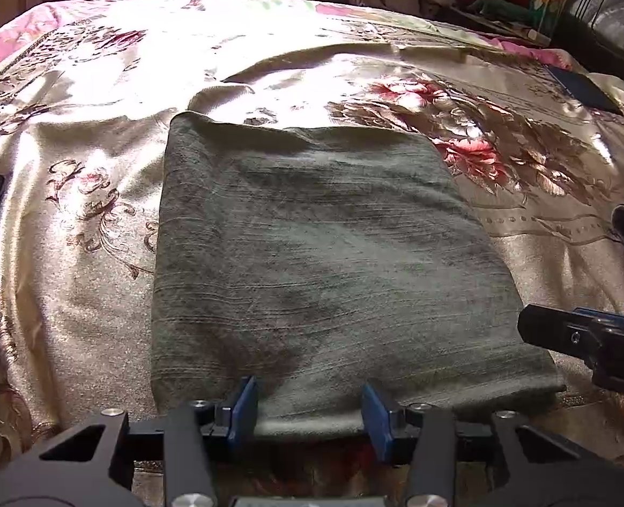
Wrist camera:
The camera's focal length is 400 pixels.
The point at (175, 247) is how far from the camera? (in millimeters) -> 187 mm
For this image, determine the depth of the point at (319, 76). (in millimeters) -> 486 mm
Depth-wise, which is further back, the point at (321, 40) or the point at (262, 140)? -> the point at (321, 40)
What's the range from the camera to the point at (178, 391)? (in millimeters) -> 145 mm
